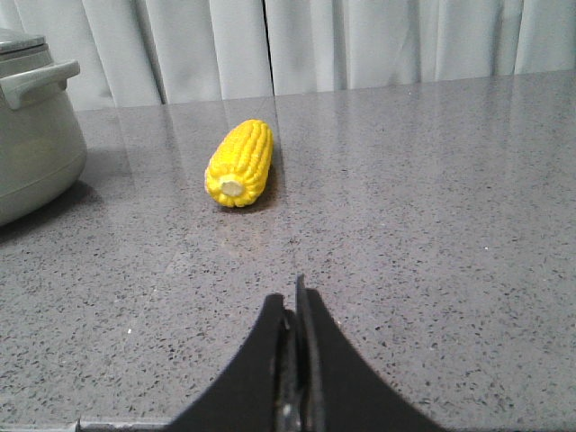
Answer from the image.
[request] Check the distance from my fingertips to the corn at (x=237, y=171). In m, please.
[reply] About 0.244 meters from the corn at (x=237, y=171).
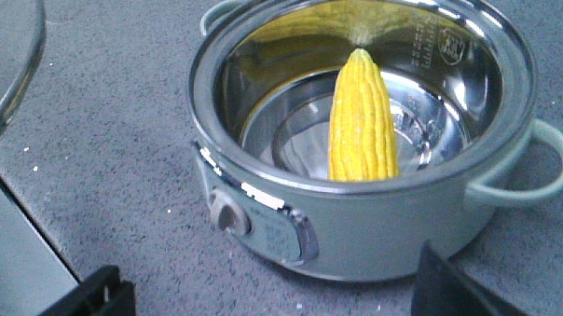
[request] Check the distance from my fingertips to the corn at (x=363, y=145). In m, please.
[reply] About 0.229 meters from the corn at (x=363, y=145).
